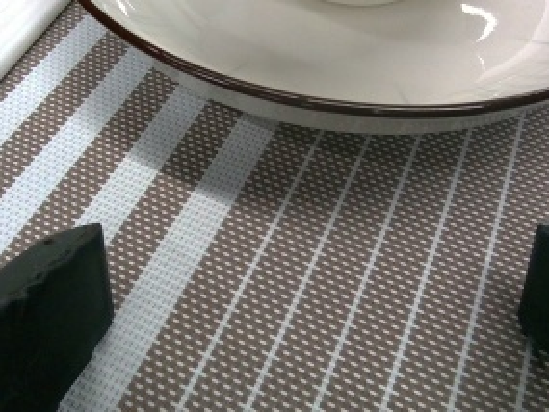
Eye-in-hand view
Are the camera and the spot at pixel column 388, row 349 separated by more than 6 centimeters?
yes

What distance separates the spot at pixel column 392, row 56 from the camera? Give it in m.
about 0.128 meters

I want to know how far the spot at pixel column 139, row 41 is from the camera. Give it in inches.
about 3.5 inches

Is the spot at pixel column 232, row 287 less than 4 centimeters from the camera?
no

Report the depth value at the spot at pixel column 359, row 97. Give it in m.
about 0.114 meters

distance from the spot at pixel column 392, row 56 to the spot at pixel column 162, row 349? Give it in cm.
about 10.4 centimeters

